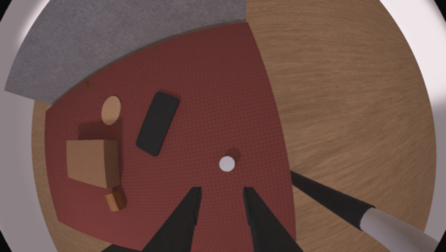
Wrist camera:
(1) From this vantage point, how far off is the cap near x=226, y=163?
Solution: Somewhere near 32.3 cm.
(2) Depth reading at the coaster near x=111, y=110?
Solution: 38.5 cm from the camera.
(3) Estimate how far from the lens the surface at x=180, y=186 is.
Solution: Looks like 34.3 cm.
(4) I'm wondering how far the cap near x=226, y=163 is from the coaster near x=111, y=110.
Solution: Just about 38.3 cm.
